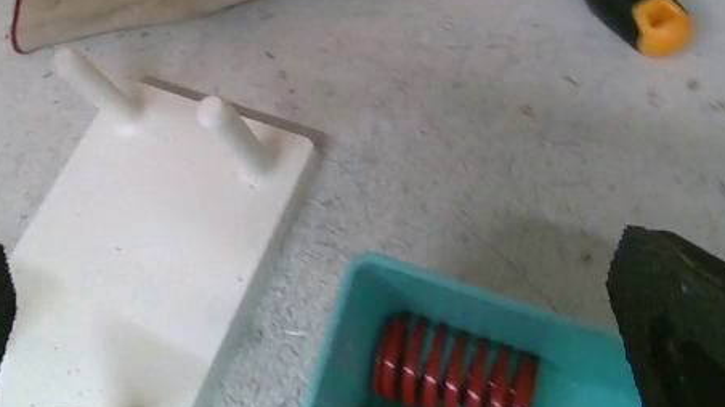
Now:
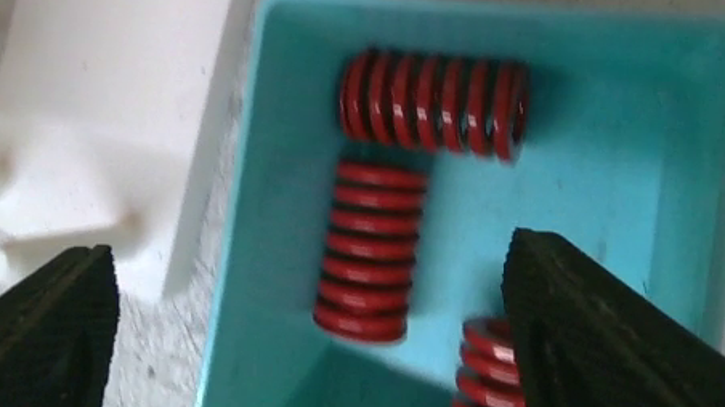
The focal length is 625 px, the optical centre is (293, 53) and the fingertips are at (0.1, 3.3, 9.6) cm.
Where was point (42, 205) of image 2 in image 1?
[37, 377]
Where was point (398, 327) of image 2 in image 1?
out of view
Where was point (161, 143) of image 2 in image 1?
[182, 341]
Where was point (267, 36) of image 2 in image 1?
[350, 288]
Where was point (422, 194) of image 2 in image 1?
out of view
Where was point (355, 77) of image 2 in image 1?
[395, 336]
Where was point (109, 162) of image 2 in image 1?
[122, 350]
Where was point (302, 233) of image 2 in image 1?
out of view
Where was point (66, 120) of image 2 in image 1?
[85, 297]
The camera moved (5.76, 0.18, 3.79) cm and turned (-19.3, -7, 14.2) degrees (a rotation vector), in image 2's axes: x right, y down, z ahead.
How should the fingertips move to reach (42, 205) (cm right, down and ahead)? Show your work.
In image 1: (37, 377)
Lens distortion: small
Without the rotation = (37, 377) rotated by (19.3, 7, -14.2) degrees = (195, 173)
Shift in x = 195 - 42 = 153 px
Pixels from centre = 195 - 293 = -98 px
Depth = (focal length × move right - pixels from centre × move ahead) / shift = (625 × 5.76 - (-98) × 3.79) / 153 = (3600 - (-371.42)) / 153 = 3971.42 / 153 = 26.0 cm
Right of the camera = (x - centre x) × depth / focal length = (42 - 293) × 26.0 / 625 = -10.4 cm
Down from the camera = (y - centre y) × depth / focal length = (205 - 53) × 26.0 / 625 = 6.3 cm
Offset = (right, down, depth) - fingertips = (-10.4, 6.3, 26.0) - (0.1, 3.3, 9.6) = (-10.5, 3.0, 16.4) cm
Would the fingertips close on that exact spot? no
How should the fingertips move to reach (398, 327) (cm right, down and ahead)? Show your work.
In image 1: out of view, so can't triangulate
Depth ≈ 19.0 cm
Right of the camera = (x - centre x) × depth / focal length = (398 - 293) × 19.0 / 625 = 3.2 cm
Down from the camera = (y - centre y) × depth / focal length = (327 - 53) × 19.0 / 625 = 8.3 cm
Offset = (right, down, depth) - fingertips = (3.2, 8.3, 19.0) - (0.1, 3.3, 9.6) = (3.1, 5.0, 9.4) cm
Would the fingertips close on that exact spot? no
